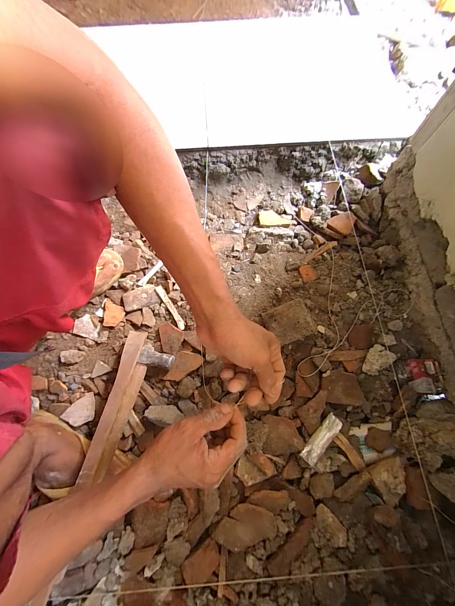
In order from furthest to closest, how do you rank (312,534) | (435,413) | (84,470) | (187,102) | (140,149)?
(187,102) > (435,413) > (312,534) > (84,470) > (140,149)

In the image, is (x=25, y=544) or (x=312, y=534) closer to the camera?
(x=25, y=544)

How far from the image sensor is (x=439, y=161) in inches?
16.46

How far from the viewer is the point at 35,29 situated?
14.9 centimetres

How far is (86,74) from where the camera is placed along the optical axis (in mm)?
171

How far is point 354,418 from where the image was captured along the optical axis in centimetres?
49.0

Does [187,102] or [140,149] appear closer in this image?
[140,149]

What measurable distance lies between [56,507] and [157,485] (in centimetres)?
11.2

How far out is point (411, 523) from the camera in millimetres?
408

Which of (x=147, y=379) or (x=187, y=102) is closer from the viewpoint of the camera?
(x=147, y=379)

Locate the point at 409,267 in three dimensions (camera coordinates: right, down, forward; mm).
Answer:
(380, -75, 507)

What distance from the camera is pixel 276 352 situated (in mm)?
287

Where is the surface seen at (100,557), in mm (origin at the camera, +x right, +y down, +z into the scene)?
(-207, 415, 394)

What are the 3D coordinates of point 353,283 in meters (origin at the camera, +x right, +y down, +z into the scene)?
(0.278, -0.043, 0.536)

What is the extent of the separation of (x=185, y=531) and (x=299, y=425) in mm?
260

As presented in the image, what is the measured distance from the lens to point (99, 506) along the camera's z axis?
242 mm

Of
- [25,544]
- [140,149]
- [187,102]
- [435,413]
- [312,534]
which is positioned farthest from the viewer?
[187,102]

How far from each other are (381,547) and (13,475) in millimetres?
544

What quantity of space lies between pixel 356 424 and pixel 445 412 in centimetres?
16.0

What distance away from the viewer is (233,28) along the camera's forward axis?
2.480 feet

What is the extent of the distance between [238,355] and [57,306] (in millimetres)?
209

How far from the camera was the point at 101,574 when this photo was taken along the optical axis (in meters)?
0.385

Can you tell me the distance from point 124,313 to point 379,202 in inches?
25.09
